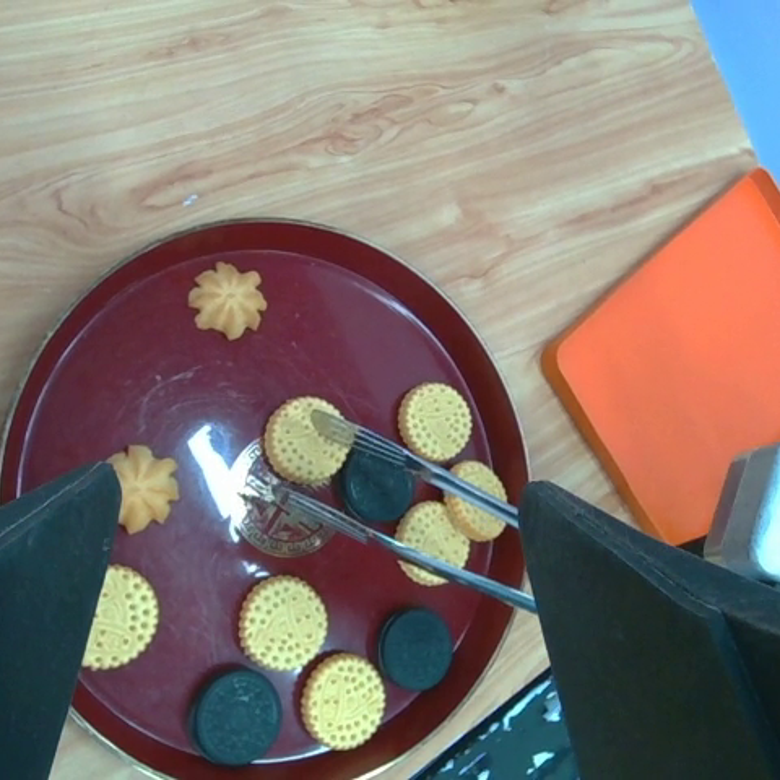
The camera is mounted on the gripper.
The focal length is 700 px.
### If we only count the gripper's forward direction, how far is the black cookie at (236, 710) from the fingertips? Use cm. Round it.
2 cm

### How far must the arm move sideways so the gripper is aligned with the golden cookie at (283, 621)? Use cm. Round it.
Left: 2 cm

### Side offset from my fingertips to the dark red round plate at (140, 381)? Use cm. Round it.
Left: 9 cm

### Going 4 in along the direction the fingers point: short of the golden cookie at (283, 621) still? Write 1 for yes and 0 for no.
0

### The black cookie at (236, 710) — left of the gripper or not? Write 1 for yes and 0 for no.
1

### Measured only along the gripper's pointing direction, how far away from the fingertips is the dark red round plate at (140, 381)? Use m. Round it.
0.16 m

